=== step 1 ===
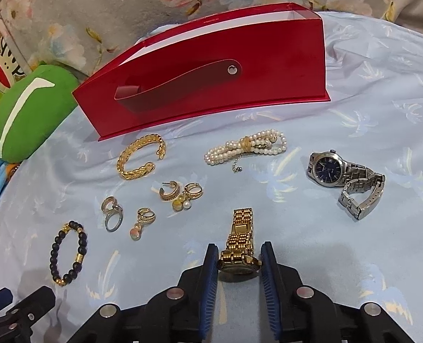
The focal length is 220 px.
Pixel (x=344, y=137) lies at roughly 165 millimetres from the camera.
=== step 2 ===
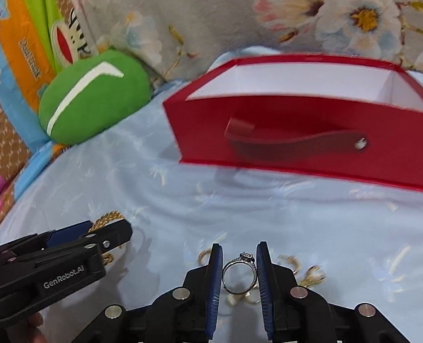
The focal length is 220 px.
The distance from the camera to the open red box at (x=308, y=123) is 196 millimetres.
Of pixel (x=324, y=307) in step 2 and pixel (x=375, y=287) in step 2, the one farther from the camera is pixel (x=375, y=287) in step 2.
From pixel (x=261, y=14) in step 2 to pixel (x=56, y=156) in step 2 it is 653 millimetres.
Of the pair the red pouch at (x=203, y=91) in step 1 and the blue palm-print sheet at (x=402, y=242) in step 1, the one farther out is the red pouch.
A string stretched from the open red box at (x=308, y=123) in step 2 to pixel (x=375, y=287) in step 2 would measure 158 millimetres.
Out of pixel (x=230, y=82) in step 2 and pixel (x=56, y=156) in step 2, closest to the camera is pixel (x=230, y=82) in step 2.
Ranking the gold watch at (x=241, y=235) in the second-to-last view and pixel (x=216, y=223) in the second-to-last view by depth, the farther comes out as pixel (x=216, y=223) in the second-to-last view.
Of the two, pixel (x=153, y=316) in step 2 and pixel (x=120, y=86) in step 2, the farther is pixel (x=120, y=86) in step 2.
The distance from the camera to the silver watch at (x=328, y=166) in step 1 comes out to 136 millimetres.
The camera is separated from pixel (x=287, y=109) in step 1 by 217 millimetres.
